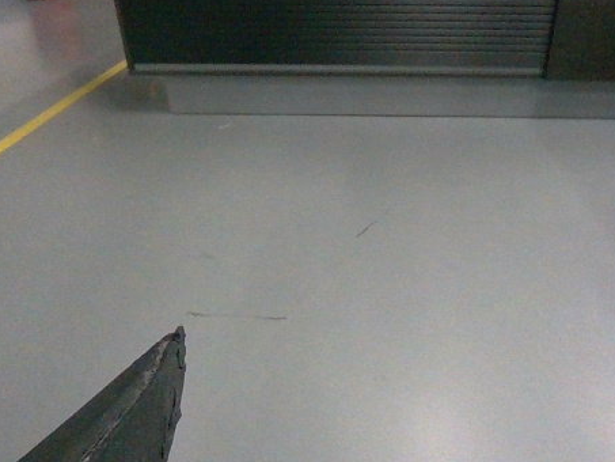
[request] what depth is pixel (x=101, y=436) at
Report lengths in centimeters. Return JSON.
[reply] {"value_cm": 7.7}
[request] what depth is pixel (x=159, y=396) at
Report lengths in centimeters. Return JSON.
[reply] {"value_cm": 9.0}
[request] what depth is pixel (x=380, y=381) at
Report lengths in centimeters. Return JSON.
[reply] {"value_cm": 84.6}
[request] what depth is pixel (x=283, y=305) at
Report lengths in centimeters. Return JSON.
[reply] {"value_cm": 101.3}
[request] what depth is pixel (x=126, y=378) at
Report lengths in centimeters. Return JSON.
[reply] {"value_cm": 9.0}
